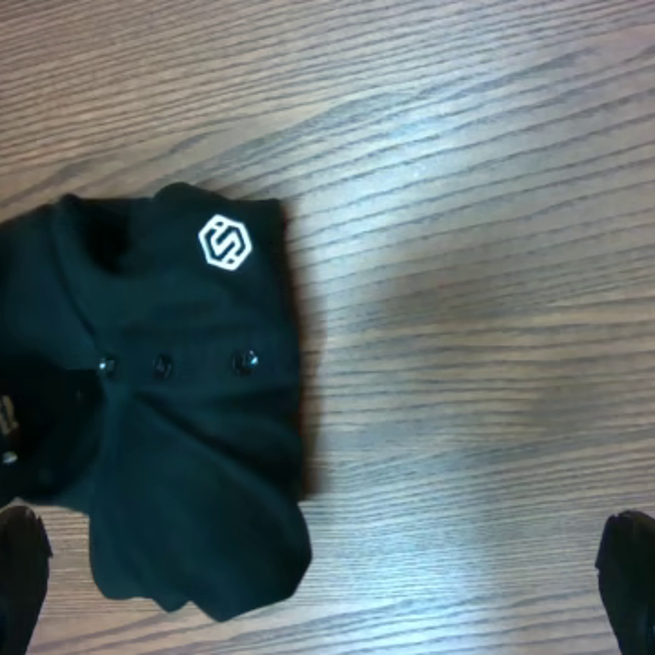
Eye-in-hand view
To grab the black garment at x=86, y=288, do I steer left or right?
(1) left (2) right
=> 1
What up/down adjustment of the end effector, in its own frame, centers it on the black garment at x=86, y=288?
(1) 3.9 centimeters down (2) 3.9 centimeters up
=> 1
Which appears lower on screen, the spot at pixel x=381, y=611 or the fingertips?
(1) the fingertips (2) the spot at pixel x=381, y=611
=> 2
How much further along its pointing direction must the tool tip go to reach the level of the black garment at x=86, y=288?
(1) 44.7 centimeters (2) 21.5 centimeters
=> 2
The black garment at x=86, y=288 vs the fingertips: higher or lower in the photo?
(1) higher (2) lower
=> 1
